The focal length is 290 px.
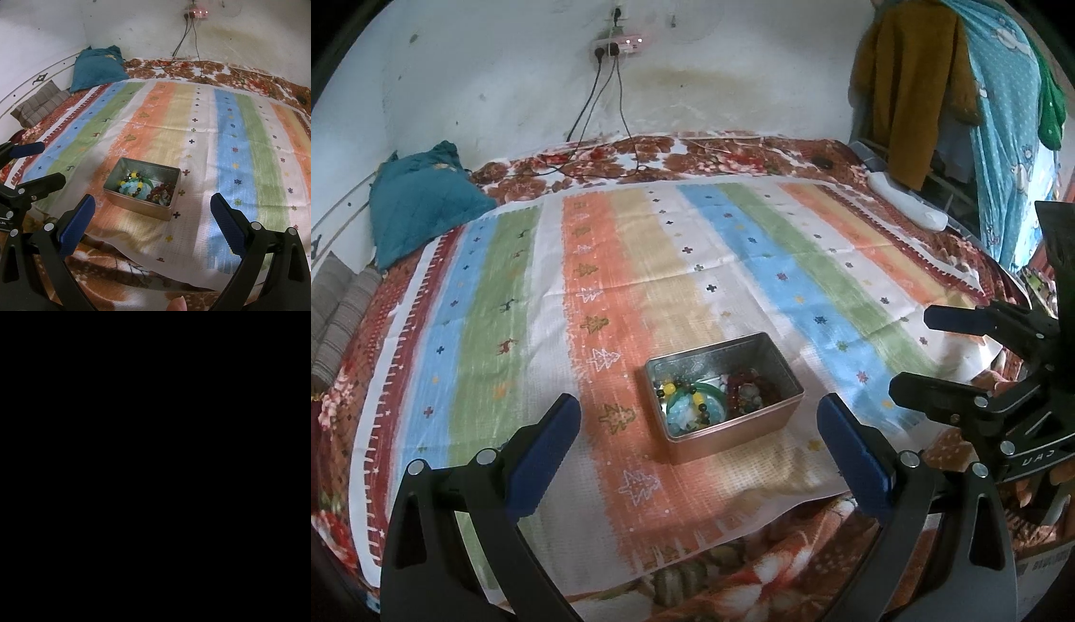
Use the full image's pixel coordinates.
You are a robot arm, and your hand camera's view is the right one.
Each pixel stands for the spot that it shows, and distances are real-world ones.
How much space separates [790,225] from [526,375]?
0.630 m

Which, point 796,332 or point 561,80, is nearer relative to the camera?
point 796,332

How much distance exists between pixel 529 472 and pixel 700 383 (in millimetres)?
278

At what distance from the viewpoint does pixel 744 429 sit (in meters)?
0.263

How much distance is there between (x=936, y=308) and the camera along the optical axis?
16.2 centimetres

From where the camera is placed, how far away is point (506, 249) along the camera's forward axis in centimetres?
51.0

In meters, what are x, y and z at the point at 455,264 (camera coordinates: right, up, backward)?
(-0.526, 0.112, -0.469)

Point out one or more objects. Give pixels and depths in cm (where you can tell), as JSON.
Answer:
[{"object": "floral blanket", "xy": [789, 574]}, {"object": "small metal tin", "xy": [782, 374], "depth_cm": 29.8}, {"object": "teal cushion", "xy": [421, 201]}, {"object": "striped cloth", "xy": [646, 269], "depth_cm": 49.5}]

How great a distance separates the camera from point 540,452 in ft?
0.253

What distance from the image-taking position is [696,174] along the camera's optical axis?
853mm

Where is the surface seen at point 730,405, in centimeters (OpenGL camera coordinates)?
(3.6, -10.1, -32.0)

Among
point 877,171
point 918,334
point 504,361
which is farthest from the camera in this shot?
point 877,171

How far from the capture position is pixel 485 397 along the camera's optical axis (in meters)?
0.287

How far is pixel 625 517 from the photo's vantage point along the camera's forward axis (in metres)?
0.219

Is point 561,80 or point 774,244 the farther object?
point 561,80

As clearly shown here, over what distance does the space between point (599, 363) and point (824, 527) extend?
11.71 inches

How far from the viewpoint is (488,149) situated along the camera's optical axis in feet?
2.447

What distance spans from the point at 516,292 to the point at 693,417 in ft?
1.166
